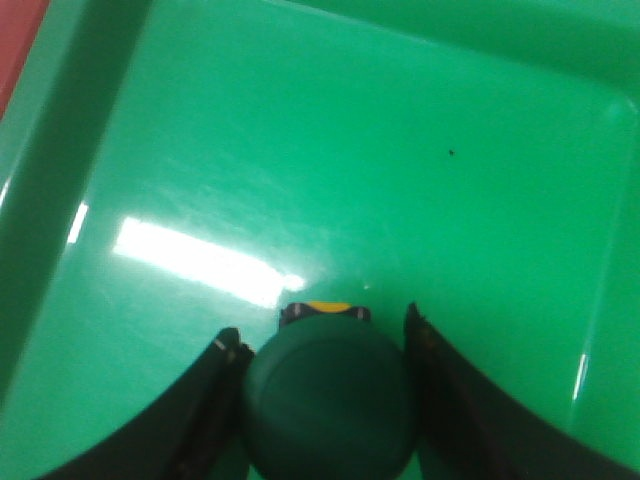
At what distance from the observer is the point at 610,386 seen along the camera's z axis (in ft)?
0.606

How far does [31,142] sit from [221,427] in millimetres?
148

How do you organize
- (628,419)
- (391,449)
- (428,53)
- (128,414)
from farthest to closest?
(428,53)
(128,414)
(628,419)
(391,449)

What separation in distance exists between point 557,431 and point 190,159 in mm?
176

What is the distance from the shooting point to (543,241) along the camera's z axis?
205 mm

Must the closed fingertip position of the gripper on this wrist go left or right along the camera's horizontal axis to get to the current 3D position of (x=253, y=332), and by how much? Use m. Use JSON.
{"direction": "left", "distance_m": 0.029}

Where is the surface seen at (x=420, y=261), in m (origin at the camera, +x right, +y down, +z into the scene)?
(0.043, 0.014, 0.204)

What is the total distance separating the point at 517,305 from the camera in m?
0.201

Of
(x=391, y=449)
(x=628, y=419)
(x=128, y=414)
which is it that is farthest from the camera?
(x=128, y=414)

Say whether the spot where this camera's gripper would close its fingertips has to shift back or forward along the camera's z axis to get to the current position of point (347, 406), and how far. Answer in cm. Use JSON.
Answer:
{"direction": "back", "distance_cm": 2.5}

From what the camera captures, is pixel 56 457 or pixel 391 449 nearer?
pixel 391 449

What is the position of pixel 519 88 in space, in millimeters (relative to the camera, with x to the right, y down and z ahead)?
(88, -61, 215)

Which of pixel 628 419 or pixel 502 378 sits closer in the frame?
pixel 628 419

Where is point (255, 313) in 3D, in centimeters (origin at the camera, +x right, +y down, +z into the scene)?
(-2.5, 3.5, 20.1)

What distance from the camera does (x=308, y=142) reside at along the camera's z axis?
0.212 m

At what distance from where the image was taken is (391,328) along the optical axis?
200 mm

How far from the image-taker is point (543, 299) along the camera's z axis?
201 millimetres

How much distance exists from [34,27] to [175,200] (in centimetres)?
8.3

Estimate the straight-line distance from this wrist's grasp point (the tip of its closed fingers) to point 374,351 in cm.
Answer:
2.2

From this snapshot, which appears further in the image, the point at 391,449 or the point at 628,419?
the point at 628,419

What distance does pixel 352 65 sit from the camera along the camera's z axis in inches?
8.57

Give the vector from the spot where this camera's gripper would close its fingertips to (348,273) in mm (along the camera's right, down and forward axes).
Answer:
(10, -13, 87)

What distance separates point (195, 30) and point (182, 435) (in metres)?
0.193

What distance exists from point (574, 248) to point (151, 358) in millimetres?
178

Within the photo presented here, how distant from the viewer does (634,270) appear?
19.1cm

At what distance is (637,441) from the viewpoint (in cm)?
16.8
